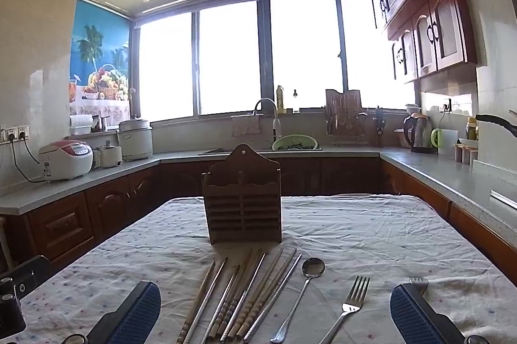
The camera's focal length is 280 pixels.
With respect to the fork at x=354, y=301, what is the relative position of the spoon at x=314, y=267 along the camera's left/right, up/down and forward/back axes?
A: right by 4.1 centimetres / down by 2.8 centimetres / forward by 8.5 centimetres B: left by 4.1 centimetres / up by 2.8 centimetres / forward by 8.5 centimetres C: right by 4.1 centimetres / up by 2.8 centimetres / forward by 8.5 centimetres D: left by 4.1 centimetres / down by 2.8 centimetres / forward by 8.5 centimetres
B
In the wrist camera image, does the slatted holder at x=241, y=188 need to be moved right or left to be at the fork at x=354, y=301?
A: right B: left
A
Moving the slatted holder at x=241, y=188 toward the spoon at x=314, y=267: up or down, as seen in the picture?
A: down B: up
A
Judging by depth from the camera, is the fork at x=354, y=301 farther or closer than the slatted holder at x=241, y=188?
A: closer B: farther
A
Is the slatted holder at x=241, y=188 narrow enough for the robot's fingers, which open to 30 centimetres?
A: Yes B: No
A
